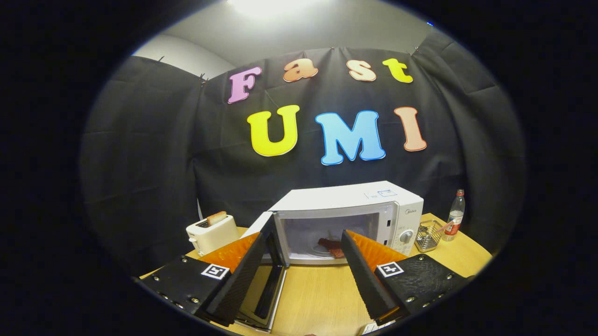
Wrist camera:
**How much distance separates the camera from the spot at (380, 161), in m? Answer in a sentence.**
Along the camera's viewing axis, the spot at (380, 161) is 0.713 m out.

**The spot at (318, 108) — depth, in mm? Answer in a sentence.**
Relative to the camera, the spot at (318, 108) sits at a depth of 758 mm.

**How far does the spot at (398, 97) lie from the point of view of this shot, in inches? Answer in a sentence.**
The spot at (398, 97) lies at roughly 26.1 in from the camera.

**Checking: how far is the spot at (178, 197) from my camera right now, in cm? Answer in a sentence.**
Relative to the camera, the spot at (178, 197) sits at a depth of 67.0 cm.

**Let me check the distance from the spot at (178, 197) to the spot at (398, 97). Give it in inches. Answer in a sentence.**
The straight-line distance between the spot at (178, 197) and the spot at (398, 97) is 57.6 in.

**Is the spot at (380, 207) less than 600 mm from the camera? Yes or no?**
Yes

